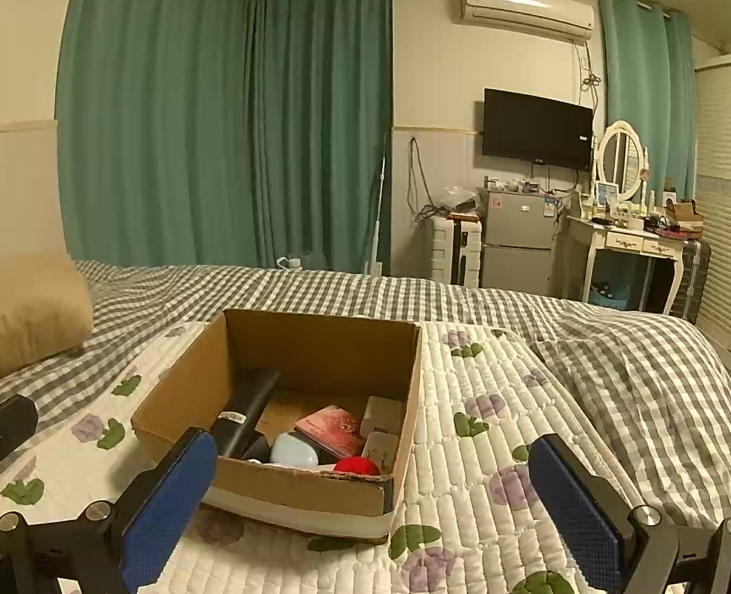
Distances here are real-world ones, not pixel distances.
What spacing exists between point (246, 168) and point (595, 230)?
2.159 meters

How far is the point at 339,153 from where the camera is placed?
7.536 feet

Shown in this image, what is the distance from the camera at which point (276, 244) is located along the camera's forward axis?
99.61 inches

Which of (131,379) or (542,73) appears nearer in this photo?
(131,379)

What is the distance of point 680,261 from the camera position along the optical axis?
5.539ft

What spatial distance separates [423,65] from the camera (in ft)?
6.636

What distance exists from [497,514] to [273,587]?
19.0 cm

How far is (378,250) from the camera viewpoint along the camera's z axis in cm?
243.3

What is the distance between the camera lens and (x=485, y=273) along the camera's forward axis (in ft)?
6.529

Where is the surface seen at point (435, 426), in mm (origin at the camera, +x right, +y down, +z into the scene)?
(73, 135, 371)

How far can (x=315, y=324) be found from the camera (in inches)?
15.37

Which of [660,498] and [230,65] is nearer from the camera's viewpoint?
[660,498]

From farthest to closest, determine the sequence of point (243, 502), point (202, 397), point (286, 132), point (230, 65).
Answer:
point (286, 132) > point (230, 65) > point (202, 397) > point (243, 502)

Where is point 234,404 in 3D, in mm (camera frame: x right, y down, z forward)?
(-129, 104, 341)

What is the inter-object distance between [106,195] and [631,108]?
2.920m

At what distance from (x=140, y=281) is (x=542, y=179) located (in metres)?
2.237

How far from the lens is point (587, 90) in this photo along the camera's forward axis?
6.167 feet

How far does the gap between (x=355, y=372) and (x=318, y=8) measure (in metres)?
2.591

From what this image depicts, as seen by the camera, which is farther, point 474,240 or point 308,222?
point 308,222

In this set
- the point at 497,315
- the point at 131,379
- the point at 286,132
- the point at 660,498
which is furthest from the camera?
the point at 286,132

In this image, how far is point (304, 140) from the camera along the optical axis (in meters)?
2.302

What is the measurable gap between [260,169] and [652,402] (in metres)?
2.470

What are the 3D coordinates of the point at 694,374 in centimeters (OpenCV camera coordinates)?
(31.1, 6.6, 24.6)
